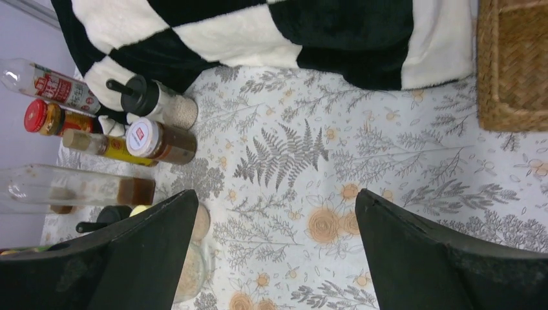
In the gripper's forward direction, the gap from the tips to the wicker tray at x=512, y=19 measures 191 mm.
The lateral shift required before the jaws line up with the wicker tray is 227 mm right.
